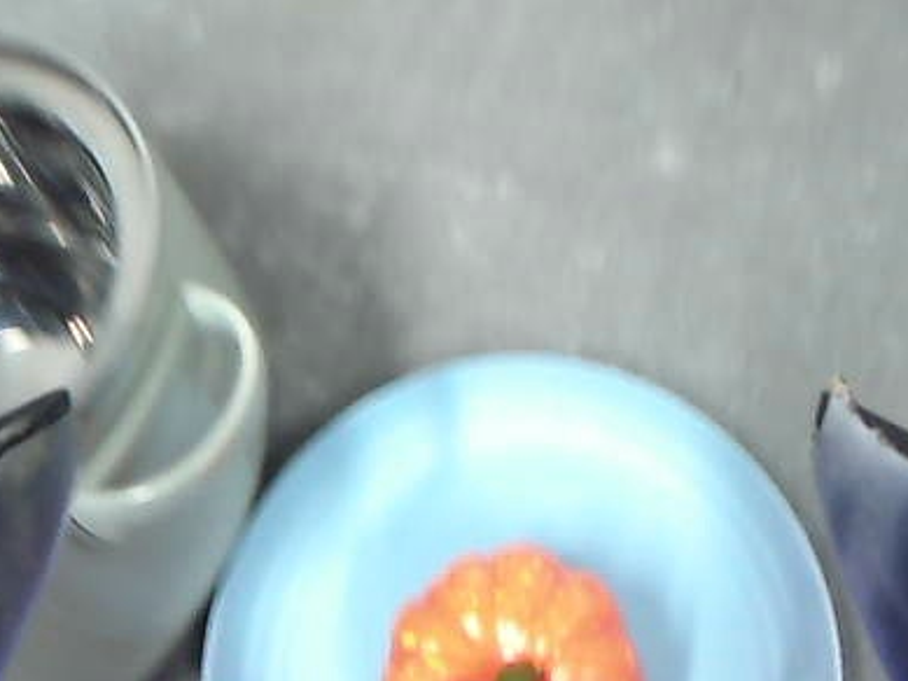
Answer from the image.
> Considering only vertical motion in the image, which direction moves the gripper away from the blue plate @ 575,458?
up
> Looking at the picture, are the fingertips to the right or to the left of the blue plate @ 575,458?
left
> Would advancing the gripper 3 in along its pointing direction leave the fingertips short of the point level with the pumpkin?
yes
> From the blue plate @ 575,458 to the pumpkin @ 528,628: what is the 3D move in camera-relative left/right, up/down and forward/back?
left by 0.9 in, down by 1.1 in and back by 3.4 in
